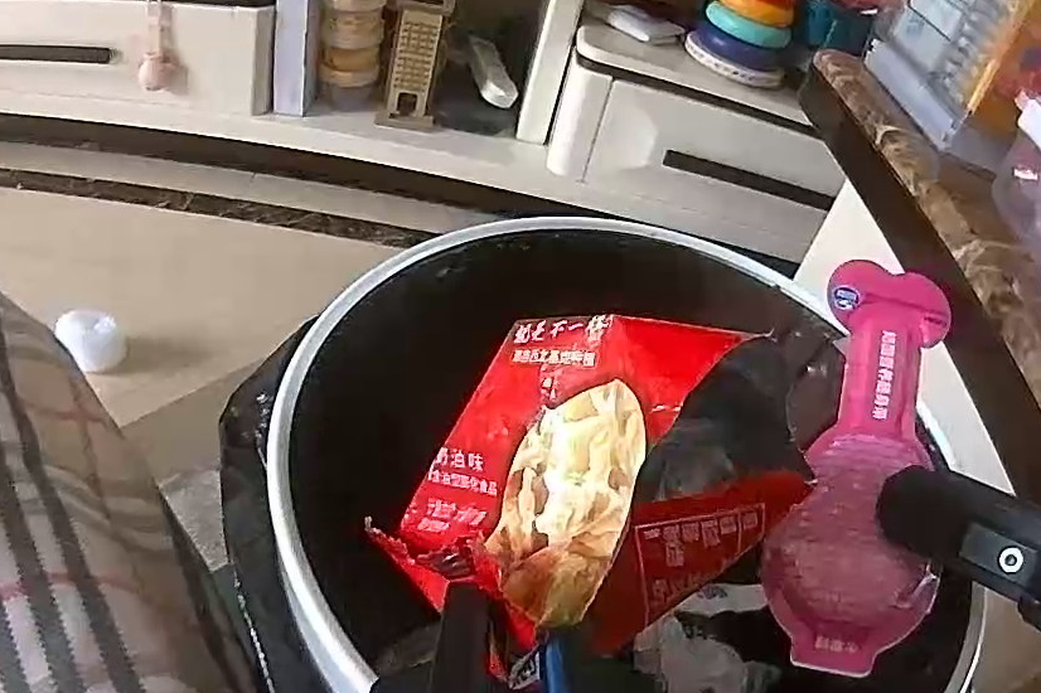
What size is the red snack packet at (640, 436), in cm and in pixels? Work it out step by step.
True size ≈ 5.9 cm
Edge pixels: (508, 621), (718, 329)
Apparent size = √((718 - 508)² + (621 - 329)²) = 360 px
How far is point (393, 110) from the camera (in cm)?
105.2
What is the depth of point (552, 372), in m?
0.135
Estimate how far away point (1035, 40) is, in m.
0.462
